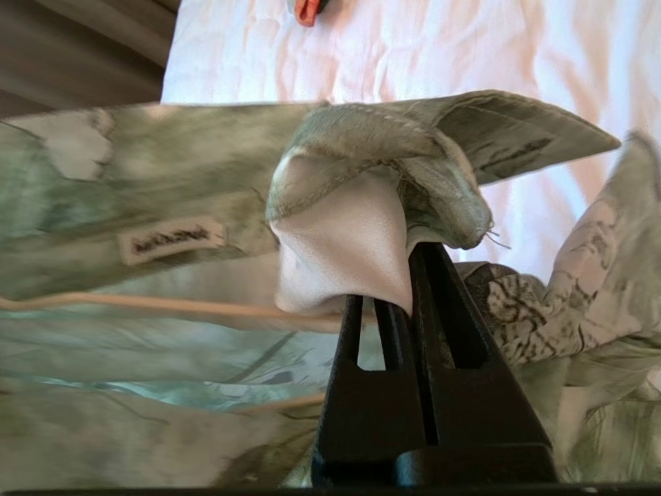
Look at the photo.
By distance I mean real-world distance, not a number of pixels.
point-to-point distance the point at column 26, row 36–the point at column 415, row 27: 1.332m.
far object the point at column 290, row 65 vs the point at column 493, row 61: The point at column 290, row 65.
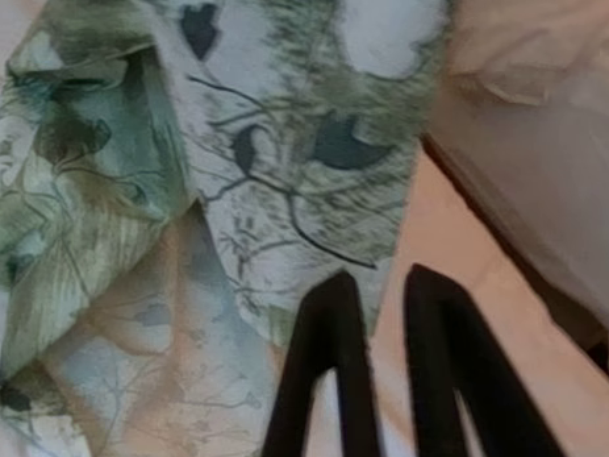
point-to-point distance the point at column 21, row 414–the point at column 478, row 188: 0.924m.
far object the point at column 21, row 414 vs the point at column 478, row 188: The point at column 478, row 188.
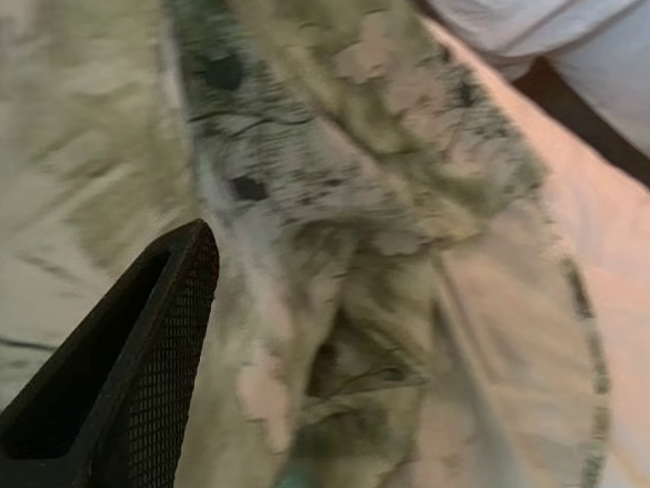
point-to-point distance the point at column 522, row 205–the point at column 456, row 143: 0.062m.
far object the point at column 480, row 380 vs the point at column 456, row 143: The point at column 456, row 143.
